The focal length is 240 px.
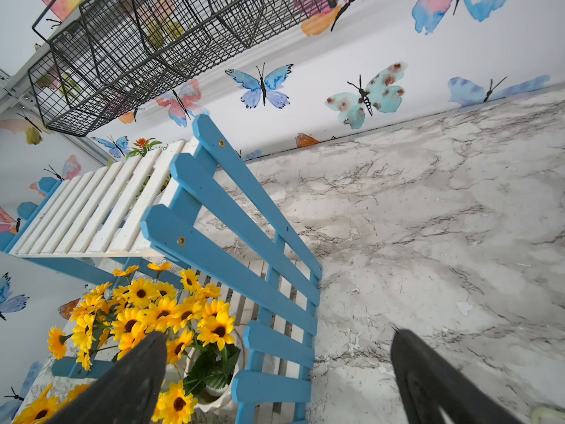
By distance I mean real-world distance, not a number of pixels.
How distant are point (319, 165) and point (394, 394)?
376 millimetres

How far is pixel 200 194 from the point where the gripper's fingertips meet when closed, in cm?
10.8

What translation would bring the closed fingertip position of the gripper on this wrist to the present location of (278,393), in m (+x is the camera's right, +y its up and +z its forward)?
(-0.001, -0.118, 0.141)

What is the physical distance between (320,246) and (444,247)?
6.91 inches

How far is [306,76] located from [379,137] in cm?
18.4

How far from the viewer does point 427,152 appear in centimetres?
42.1

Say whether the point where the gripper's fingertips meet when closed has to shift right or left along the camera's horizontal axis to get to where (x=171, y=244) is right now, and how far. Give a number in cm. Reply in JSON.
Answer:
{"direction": "left", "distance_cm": 6.4}

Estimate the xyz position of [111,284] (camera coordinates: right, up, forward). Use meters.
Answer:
(-0.246, -0.097, 0.330)

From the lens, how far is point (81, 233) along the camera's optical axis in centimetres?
21.1

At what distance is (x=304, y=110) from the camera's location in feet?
1.730

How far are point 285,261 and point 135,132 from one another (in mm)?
658

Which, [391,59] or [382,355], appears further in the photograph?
[391,59]

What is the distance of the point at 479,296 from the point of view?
0.291 metres

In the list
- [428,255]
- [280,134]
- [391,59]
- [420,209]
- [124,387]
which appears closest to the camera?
[124,387]

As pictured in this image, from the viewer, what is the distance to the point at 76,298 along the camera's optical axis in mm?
700

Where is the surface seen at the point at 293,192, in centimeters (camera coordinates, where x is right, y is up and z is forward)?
(2.2, 4.0, 50.9)

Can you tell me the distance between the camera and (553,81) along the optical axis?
403 mm

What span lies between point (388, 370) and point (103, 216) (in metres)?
0.345

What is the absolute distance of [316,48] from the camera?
426 mm

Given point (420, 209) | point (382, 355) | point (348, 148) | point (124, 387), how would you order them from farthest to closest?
point (348, 148) > point (420, 209) > point (382, 355) > point (124, 387)

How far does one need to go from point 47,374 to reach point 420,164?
0.921m

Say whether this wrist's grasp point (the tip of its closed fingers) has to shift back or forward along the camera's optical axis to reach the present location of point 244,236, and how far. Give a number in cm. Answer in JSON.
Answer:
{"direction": "forward", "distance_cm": 11.4}

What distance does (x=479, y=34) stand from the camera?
372mm

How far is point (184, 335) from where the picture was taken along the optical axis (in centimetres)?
24.6

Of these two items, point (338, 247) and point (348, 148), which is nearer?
point (338, 247)

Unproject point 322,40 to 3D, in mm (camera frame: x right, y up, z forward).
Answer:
(68, 278, 414)

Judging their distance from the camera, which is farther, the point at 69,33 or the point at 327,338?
the point at 69,33
